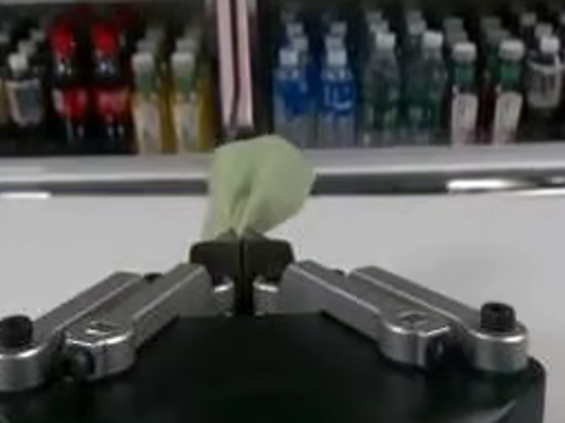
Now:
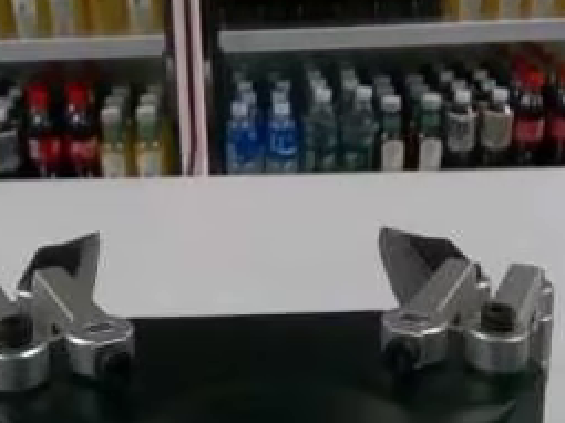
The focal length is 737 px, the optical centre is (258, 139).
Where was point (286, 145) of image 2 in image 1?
[342, 98]
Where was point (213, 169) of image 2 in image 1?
[258, 123]
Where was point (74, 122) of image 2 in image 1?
[101, 71]
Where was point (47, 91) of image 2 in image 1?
[72, 36]
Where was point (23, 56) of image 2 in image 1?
out of view
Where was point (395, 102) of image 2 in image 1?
[469, 51]
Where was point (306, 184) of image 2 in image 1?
[391, 218]
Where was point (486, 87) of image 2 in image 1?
out of view
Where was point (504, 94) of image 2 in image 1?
out of view
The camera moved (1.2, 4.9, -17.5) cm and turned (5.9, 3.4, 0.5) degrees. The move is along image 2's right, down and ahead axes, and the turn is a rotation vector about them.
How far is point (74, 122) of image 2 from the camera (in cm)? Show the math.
In image 1: (101, 71)
Lens distortion: small
With the camera's turn undone = (101, 71) rotated by (-5.9, -3.4, -0.5) degrees = (55, 148)
Shift in y = 148 - 122 = 26 px
Pixels from centre = 148 - 139 = 9 px
Depth = (focal length * move down - pixels from centre * move ahead) / shift = (737 * 4.9 - 9 * (-17.5)) / 26 = (3611.3 - (-157.5)) / 26 = 3768.8 / 26 = 145.0 cm
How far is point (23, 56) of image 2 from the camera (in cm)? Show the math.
In image 1: out of view, so can't triangulate
Depth by eye ≈ 137.7 cm
